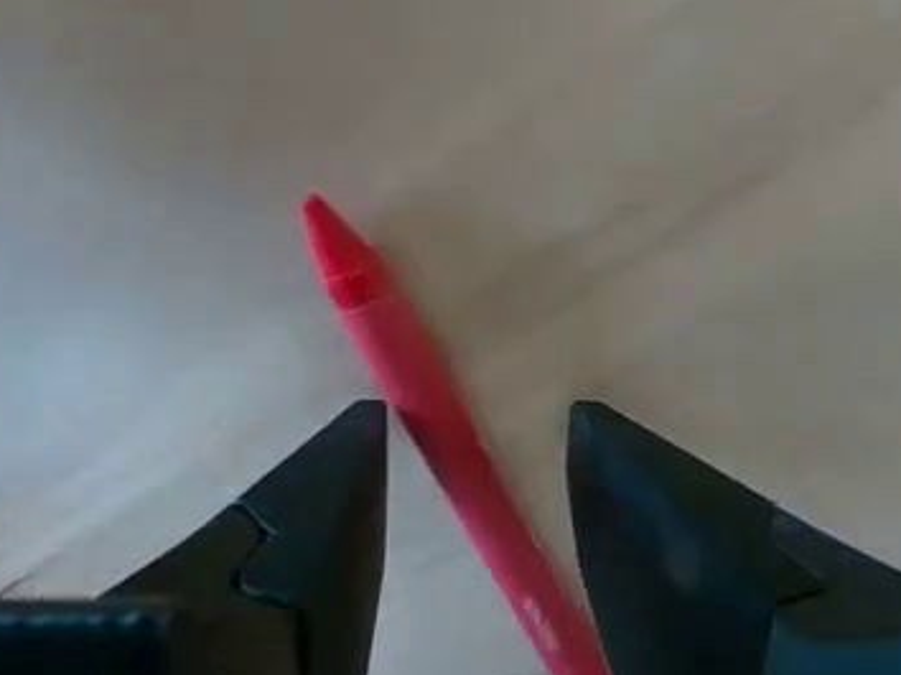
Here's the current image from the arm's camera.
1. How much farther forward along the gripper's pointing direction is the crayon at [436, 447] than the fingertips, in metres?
0.007 m ahead.
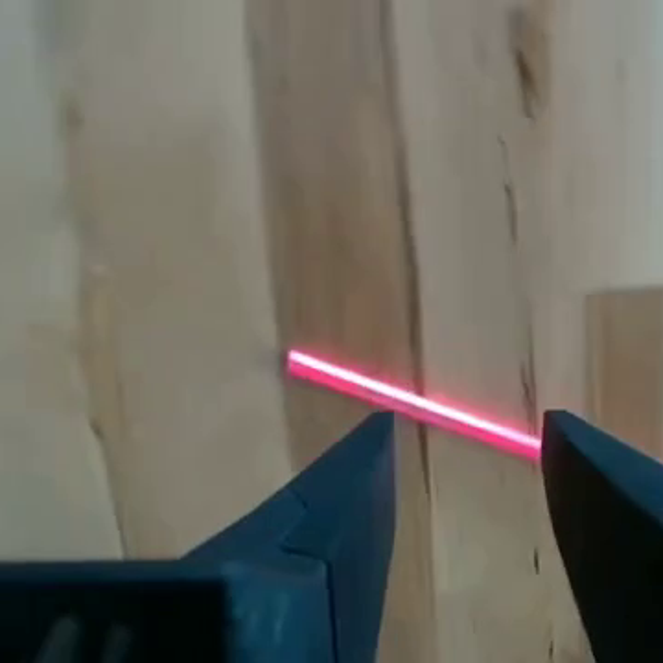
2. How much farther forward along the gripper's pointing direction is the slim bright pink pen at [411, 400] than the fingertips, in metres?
0.078 m ahead.
